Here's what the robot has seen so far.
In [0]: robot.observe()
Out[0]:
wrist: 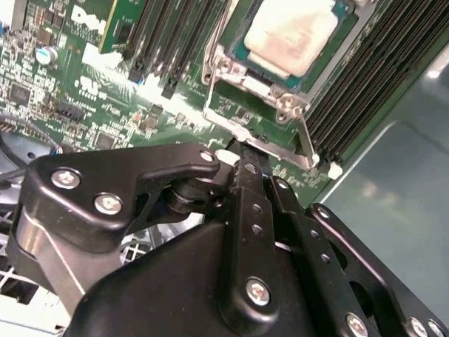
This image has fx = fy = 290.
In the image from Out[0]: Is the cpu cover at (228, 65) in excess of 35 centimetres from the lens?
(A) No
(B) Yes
A
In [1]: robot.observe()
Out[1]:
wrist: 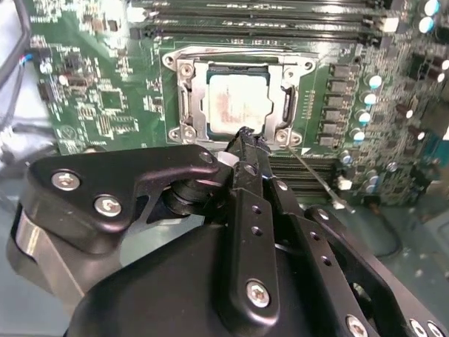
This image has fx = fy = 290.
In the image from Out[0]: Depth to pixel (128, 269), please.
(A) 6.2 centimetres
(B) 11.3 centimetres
A
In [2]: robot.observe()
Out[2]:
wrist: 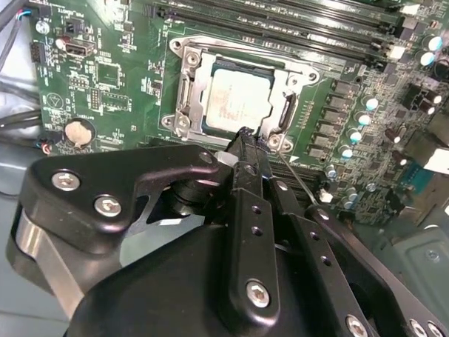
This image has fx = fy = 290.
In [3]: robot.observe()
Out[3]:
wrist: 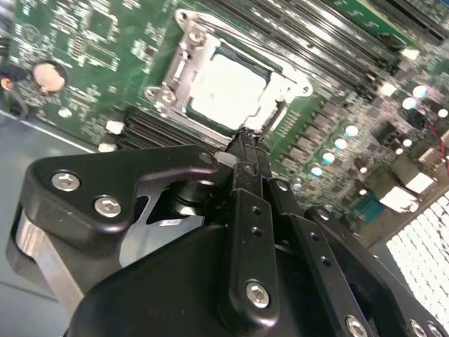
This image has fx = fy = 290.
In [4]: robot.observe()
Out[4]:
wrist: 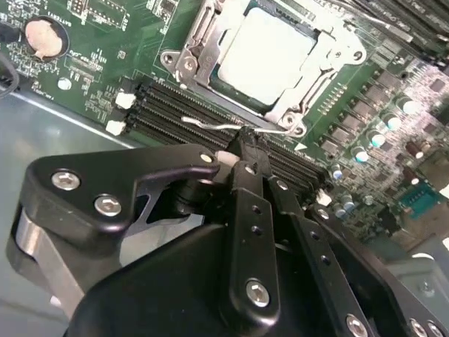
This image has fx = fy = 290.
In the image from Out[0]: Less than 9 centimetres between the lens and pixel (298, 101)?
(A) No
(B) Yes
A
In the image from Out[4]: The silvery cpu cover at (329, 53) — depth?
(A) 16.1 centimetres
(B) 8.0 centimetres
A
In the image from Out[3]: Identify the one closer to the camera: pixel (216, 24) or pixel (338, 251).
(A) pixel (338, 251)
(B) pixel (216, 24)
A
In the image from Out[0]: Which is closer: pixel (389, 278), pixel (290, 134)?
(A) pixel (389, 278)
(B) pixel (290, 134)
A
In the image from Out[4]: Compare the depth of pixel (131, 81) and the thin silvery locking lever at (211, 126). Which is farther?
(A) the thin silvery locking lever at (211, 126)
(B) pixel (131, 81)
A
